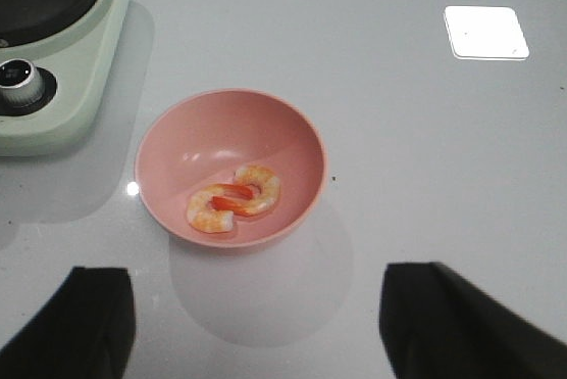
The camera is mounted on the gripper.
How wide does the pink bowl at x=219, y=131 measure, in centimeters?
Answer: 13.4 cm
Judging from the image, how far is the shrimp at x=260, y=177 from the pink bowl at x=219, y=131, in centimeters?
Answer: 5.0 cm
